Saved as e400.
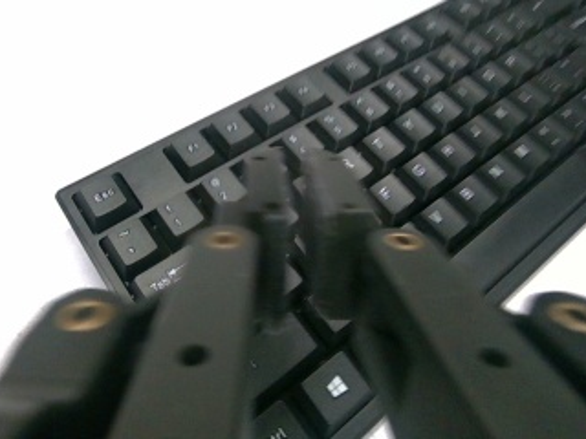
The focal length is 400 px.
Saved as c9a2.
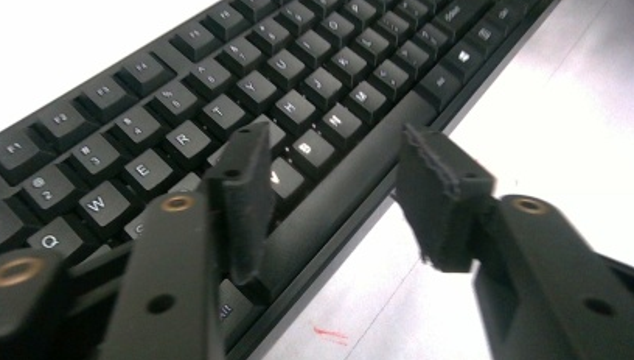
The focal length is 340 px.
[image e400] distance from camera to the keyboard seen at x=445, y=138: 0.173m
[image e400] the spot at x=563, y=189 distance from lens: 0.172m
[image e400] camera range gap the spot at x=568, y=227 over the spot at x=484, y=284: 0.022m
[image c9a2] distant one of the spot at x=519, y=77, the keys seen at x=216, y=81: the spot at x=519, y=77
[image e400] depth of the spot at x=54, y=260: 0.144m
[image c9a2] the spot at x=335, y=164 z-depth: 0.143m
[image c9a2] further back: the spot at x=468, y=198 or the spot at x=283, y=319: the spot at x=283, y=319
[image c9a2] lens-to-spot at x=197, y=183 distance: 0.126m
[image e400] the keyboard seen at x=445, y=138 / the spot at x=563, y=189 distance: 0.052m
